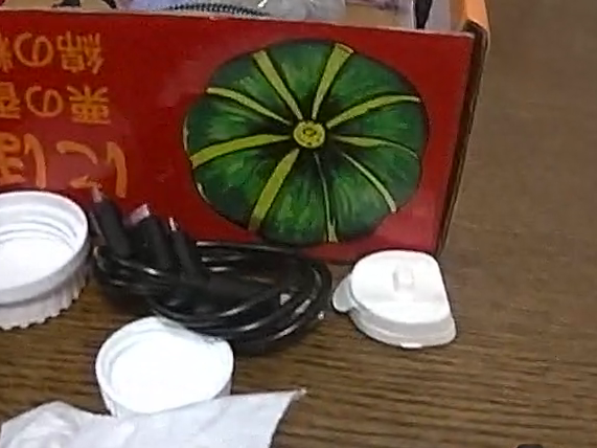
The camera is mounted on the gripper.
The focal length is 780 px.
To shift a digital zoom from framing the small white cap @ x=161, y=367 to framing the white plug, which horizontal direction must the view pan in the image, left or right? right
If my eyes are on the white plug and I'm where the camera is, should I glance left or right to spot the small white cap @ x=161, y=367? left
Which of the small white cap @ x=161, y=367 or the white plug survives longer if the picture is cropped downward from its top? the small white cap
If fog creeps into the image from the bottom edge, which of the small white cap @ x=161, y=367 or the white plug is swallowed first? the small white cap
